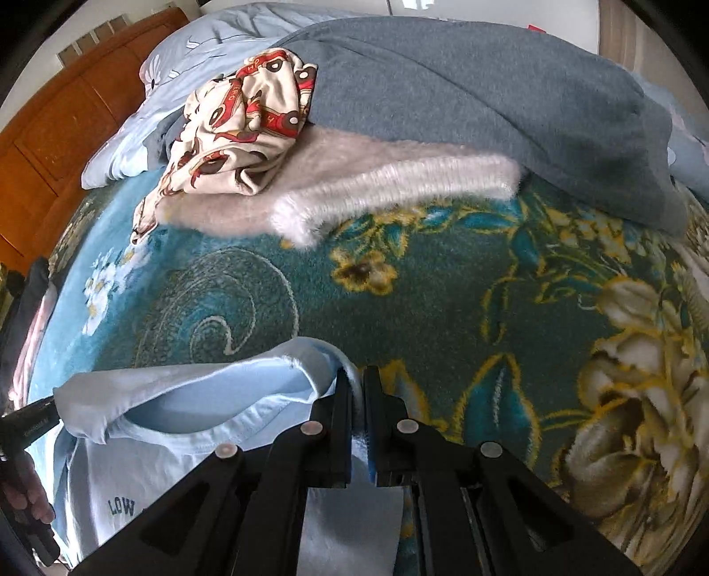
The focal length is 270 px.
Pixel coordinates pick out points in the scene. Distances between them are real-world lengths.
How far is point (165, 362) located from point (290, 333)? 0.102 meters
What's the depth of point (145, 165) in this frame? 0.360 meters
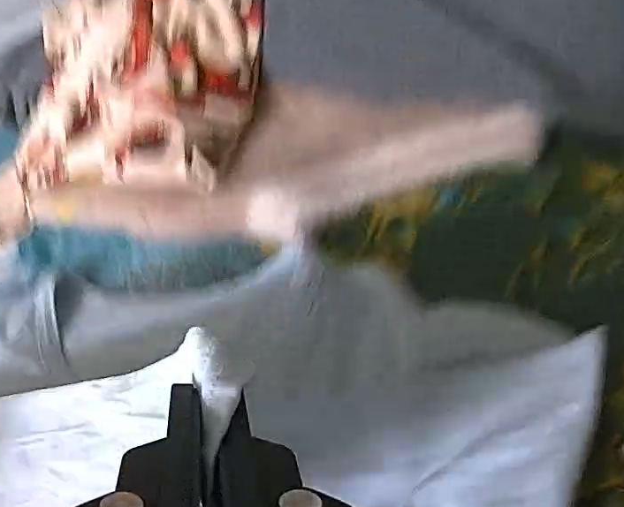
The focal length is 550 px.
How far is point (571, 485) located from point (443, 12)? 0.231 meters
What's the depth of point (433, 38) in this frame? 0.265 meters
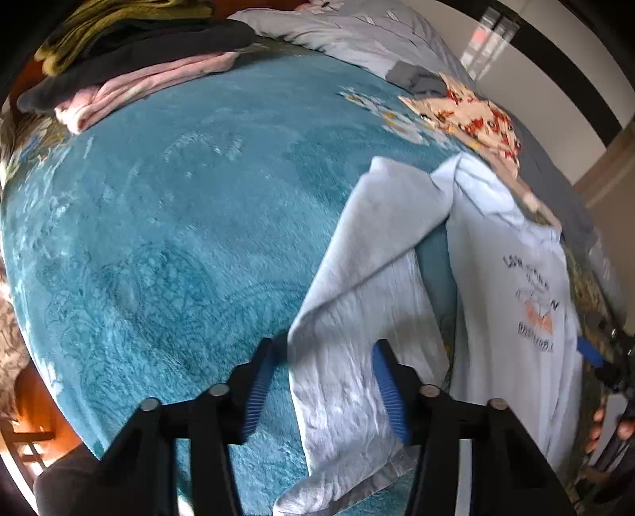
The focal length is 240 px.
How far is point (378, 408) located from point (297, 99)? 0.347 meters
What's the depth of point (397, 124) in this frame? 0.304 meters
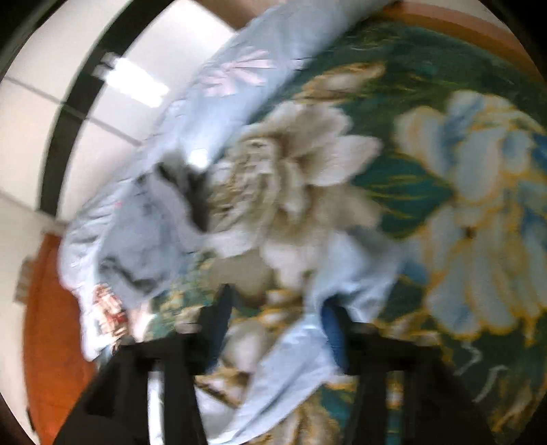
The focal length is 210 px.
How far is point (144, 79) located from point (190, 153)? 1.285 meters
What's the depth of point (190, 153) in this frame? 0.300 meters
